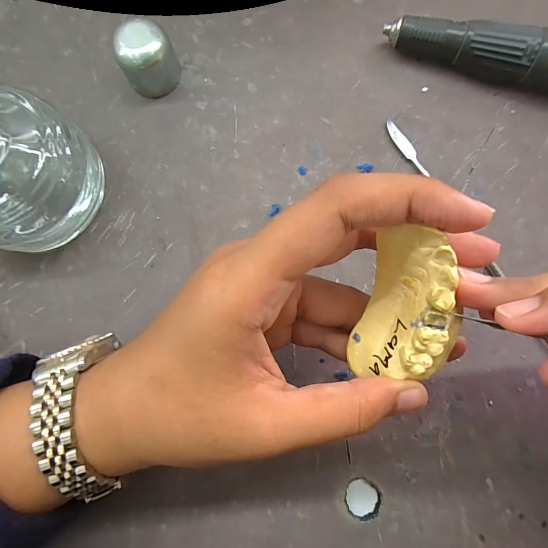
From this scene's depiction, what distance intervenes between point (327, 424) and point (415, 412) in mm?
93

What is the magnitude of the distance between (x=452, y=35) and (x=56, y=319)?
0.839 feet

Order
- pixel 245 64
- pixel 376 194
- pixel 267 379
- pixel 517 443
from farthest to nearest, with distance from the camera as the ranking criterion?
pixel 245 64, pixel 517 443, pixel 267 379, pixel 376 194

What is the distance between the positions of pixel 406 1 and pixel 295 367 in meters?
0.221

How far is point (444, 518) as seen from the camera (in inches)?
7.04

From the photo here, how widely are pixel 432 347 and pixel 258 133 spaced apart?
0.488ft

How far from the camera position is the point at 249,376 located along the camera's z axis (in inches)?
4.59

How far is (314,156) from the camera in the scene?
0.675ft

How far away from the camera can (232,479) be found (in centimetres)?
18.5

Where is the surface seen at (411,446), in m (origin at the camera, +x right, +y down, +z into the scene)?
(0.069, 0.086, 0.184)

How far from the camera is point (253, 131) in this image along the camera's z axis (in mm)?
209

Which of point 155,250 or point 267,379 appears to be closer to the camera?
point 267,379

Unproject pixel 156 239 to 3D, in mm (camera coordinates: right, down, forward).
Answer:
(-64, -19, 200)

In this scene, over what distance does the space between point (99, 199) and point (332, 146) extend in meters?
0.132

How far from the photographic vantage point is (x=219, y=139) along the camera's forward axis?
208 mm

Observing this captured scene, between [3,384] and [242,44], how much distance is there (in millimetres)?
210

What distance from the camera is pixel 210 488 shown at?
0.601 feet

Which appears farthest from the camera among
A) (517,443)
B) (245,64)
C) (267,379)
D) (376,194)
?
(245,64)

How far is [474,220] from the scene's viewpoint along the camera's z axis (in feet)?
0.324

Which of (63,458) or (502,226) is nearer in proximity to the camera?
(63,458)

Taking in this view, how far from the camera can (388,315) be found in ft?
0.439

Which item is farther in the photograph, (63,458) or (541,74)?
(541,74)

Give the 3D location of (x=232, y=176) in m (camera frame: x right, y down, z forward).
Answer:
(-0.023, -0.054, 0.205)
